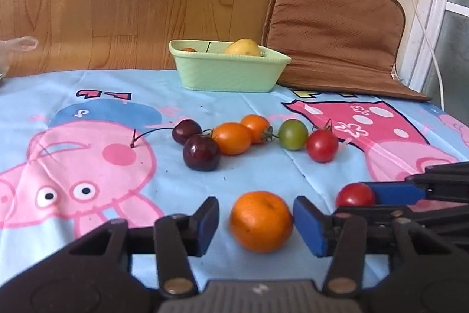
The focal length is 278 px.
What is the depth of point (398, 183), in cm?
18.7
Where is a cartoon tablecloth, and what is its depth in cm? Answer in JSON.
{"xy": [68, 113], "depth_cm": 25.4}
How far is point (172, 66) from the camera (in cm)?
47.3
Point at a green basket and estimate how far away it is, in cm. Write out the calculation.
Position in the image: (229, 70)
Edge pixels: (175, 66), (286, 66)
Apparent size = 286 - 175 = 111 px
True size ~ 15.2 cm
Depth = focal length * true size / apparent size = 278 * 15.2 / 111 = 38.1 cm
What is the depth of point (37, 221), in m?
0.131
